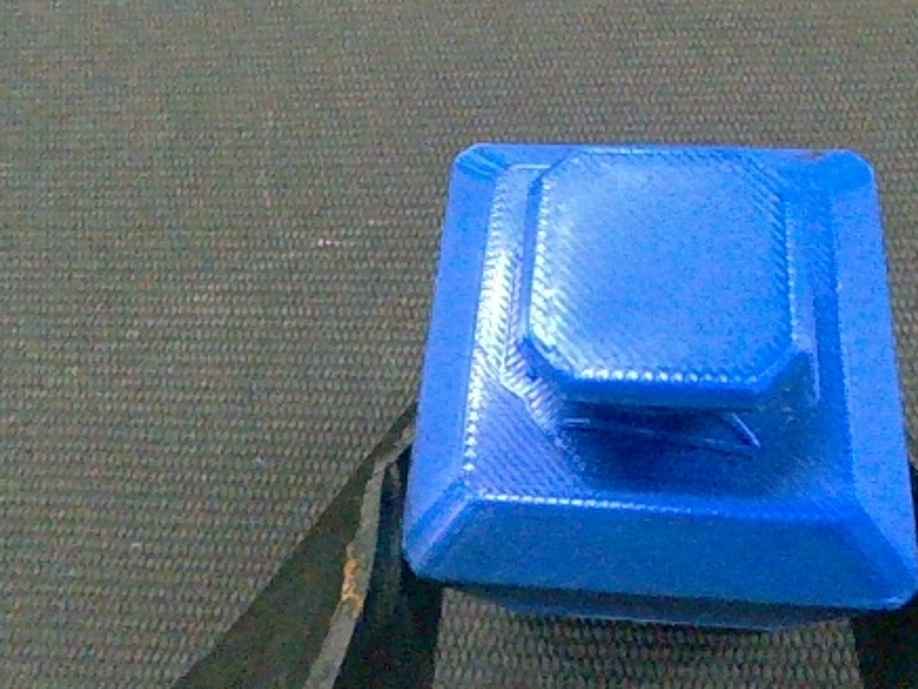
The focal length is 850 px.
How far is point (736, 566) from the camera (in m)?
0.068
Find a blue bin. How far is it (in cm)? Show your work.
Position in the image: (660, 435)
Endpoints: (424, 377), (897, 393)
Span in the image = √((897 − 424)² + (393 − 377)²) = 473 px
Real span ≈ 4.1 cm
Depth = focal length × real span / span in the image = 850 × 4.1 / 473 = 7.4 cm
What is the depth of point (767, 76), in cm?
18.2
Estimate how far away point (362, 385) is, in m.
0.155
